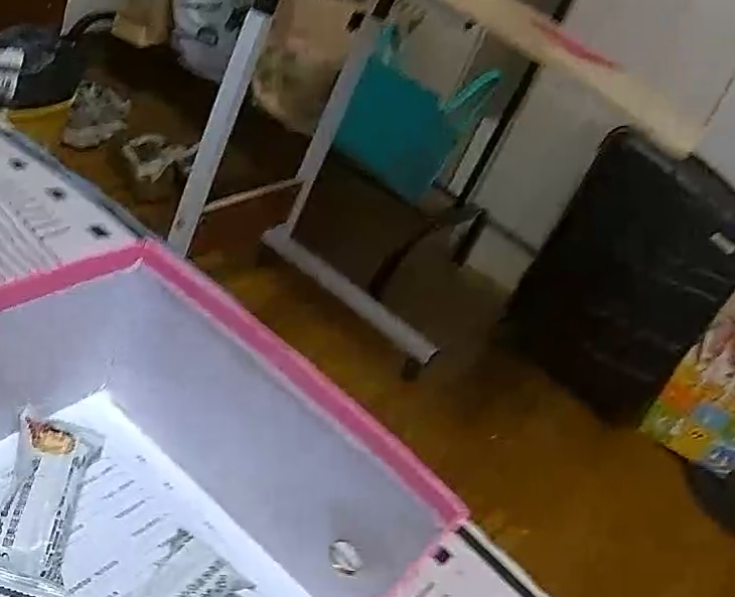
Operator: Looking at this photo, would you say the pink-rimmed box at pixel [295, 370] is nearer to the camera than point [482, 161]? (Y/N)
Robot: Y
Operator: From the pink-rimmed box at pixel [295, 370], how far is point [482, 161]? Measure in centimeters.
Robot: 121.5 cm
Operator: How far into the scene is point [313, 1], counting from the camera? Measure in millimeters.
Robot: 1413 mm
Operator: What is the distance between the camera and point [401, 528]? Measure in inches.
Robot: 12.9 in
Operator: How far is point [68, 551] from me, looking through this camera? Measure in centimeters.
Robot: 33.3 cm
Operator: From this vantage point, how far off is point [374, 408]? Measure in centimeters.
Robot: 123.2 cm
